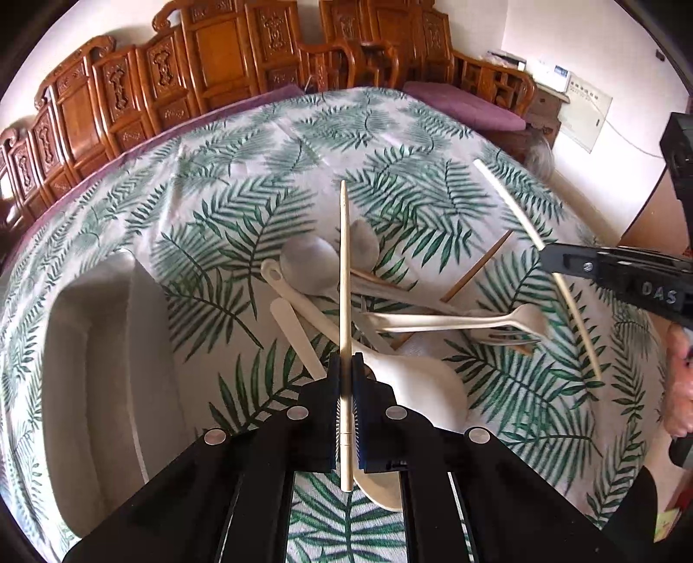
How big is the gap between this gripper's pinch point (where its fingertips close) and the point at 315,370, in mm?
37

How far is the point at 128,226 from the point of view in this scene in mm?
253

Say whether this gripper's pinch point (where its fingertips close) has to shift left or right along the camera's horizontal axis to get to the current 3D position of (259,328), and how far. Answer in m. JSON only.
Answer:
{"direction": "left", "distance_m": 0.061}

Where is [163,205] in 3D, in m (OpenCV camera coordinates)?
(-0.233, -0.115, 0.268)

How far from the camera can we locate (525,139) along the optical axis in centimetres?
80.9

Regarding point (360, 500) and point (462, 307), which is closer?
point (360, 500)

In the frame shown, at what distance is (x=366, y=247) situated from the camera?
205 mm

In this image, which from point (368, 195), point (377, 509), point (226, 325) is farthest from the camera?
point (368, 195)

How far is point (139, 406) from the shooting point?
100 mm

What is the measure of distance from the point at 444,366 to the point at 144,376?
0.177 meters

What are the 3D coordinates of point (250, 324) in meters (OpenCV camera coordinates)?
(-0.069, 0.021, 0.182)

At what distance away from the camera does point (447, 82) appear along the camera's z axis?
3.343 feet

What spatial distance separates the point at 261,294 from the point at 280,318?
0.027 meters

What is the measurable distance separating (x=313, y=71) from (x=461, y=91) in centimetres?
70.6

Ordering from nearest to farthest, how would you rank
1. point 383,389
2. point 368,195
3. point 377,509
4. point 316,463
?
1. point 316,463
2. point 383,389
3. point 377,509
4. point 368,195

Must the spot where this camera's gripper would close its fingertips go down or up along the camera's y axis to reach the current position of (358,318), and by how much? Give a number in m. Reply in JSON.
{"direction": "up", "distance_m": 0.019}

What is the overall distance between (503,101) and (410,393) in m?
1.358

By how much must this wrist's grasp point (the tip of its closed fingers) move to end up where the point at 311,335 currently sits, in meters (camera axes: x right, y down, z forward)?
(-0.023, -0.007, 0.047)

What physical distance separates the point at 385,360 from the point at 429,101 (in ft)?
2.971

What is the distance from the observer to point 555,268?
138 mm

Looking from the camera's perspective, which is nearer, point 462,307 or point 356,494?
point 356,494

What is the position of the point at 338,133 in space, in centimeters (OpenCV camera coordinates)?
(-1.1, -24.0, 34.6)

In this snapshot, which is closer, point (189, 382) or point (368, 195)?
point (189, 382)

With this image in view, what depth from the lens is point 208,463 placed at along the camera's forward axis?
0.053 m

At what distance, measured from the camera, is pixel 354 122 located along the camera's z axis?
37.1 cm

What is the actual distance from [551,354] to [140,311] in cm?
30.4

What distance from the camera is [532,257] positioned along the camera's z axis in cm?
21.5
